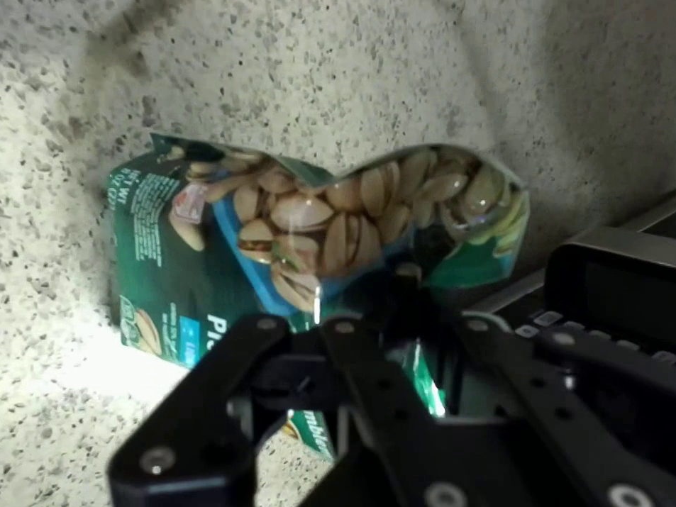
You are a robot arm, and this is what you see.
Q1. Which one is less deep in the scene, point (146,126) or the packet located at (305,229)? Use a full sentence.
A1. Of point (146,126) and the packet located at (305,229), nearest the camera position is the packet located at (305,229).

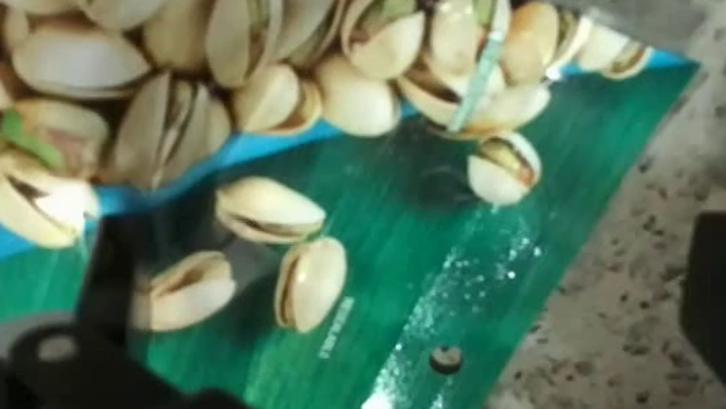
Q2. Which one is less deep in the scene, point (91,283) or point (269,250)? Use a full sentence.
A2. Of point (91,283) and point (269,250), nearest the camera position is point (91,283).

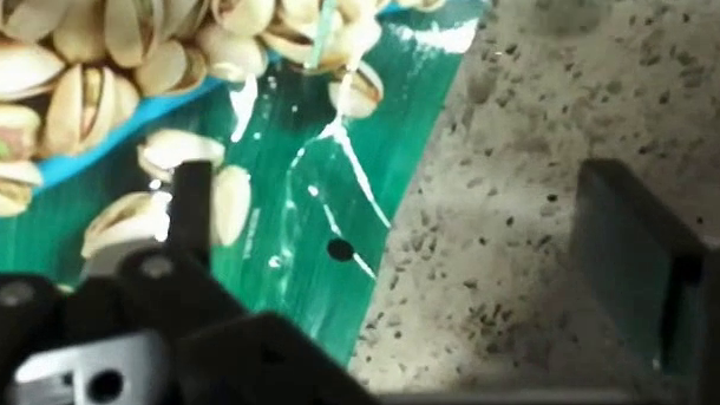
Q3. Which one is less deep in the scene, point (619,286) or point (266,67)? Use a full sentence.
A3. Of point (619,286) and point (266,67), nearest the camera position is point (619,286).

